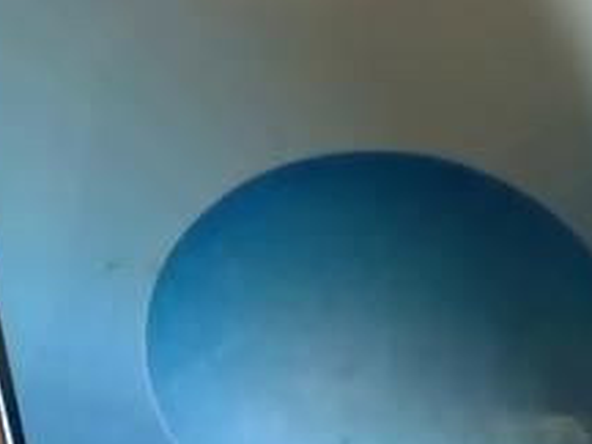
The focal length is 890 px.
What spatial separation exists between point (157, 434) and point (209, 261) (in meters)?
0.019

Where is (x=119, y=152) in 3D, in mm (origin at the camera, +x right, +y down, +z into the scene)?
(-14, -6, 77)

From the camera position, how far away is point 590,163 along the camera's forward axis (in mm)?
71

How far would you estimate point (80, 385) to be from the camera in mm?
86

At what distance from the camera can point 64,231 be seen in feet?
0.264

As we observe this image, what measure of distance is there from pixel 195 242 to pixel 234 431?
19 millimetres

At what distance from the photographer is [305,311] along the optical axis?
0.263ft

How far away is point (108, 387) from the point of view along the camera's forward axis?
8.6cm

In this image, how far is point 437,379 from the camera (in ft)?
0.265

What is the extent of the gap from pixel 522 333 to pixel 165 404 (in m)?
0.034

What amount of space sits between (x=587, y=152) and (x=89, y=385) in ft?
0.165

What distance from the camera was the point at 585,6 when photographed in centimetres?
6.6

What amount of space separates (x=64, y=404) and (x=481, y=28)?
0.052 m

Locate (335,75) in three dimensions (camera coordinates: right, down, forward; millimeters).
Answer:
(3, -12, 72)

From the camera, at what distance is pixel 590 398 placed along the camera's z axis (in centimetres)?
7.9

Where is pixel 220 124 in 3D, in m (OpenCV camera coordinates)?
(-0.006, -0.008, 0.075)

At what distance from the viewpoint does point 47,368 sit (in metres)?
0.086
